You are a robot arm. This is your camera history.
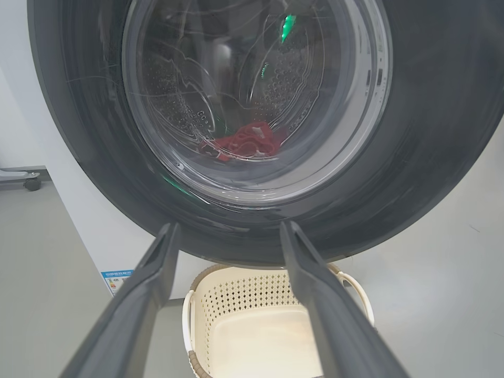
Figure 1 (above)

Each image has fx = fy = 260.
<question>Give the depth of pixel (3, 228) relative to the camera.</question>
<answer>About 637 mm</answer>
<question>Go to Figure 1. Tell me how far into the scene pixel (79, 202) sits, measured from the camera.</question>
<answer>About 329 mm</answer>
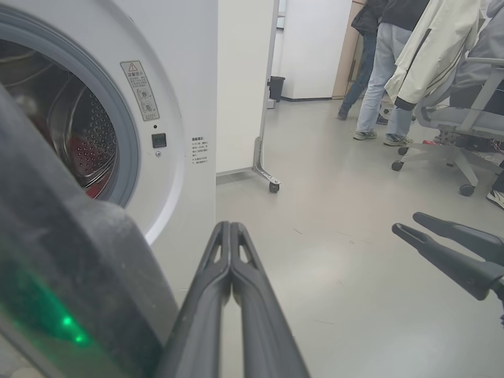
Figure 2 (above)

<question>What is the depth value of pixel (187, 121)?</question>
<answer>About 352 mm</answer>
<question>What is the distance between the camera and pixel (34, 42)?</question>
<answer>About 219 mm</answer>
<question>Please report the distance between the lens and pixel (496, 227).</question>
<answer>About 1129 mm</answer>
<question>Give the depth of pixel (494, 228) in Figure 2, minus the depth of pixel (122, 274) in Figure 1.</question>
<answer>706 mm</answer>
